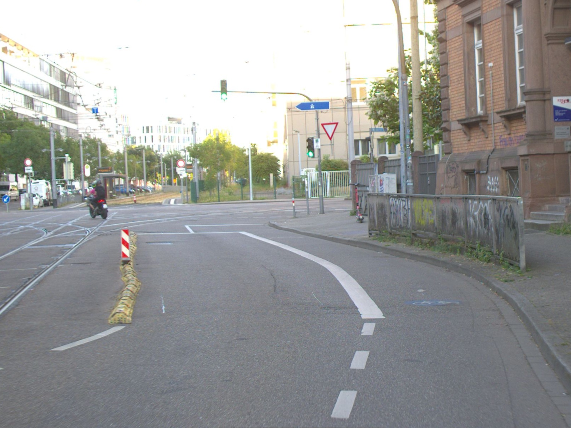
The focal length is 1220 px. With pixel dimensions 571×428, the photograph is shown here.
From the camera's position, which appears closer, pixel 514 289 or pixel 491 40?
pixel 514 289

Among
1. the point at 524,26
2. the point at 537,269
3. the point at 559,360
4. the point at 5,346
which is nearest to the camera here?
the point at 559,360

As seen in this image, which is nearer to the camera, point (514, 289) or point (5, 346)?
point (5, 346)

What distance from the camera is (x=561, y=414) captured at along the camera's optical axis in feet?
27.2

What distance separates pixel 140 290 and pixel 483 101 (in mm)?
15347

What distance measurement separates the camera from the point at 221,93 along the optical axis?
49.2 meters

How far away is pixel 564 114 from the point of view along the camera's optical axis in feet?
80.9

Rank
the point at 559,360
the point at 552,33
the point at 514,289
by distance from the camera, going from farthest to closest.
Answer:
the point at 552,33, the point at 514,289, the point at 559,360

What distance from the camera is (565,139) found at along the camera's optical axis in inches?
973

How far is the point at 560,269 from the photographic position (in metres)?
17.5

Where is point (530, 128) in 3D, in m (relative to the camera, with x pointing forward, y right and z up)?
(26.59, 5.33, 1.86)

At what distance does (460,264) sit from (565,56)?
21.4 feet

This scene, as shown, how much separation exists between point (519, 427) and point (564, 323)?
14.1 feet

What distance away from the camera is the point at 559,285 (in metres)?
15.6

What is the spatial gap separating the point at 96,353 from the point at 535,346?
406 cm

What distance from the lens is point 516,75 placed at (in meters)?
27.4

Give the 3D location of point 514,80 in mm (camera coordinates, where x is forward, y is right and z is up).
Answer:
(27396, 5137, 2986)

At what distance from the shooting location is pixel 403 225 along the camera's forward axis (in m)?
26.8

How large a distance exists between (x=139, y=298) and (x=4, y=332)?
10.4 ft

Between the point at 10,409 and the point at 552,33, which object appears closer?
the point at 10,409

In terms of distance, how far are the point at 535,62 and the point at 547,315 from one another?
12956mm

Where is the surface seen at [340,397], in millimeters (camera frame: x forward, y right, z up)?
(8923, 401, -1333)

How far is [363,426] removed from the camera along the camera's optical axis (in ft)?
25.7
